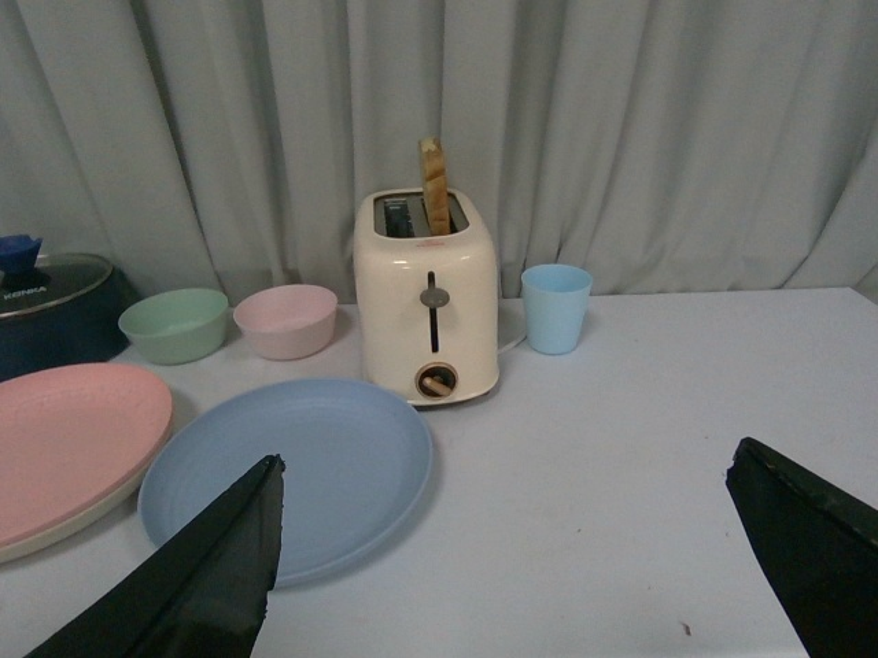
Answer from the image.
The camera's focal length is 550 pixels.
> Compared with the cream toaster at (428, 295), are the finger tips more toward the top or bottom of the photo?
bottom
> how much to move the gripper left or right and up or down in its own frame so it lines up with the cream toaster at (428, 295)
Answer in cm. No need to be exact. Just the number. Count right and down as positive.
[-2, 13]
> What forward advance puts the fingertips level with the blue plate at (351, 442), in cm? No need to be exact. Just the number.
30
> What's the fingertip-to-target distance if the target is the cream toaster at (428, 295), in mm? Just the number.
358
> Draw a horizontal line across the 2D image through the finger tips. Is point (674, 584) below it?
yes
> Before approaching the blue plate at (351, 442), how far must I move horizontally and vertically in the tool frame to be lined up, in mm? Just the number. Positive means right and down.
[-88, 260]
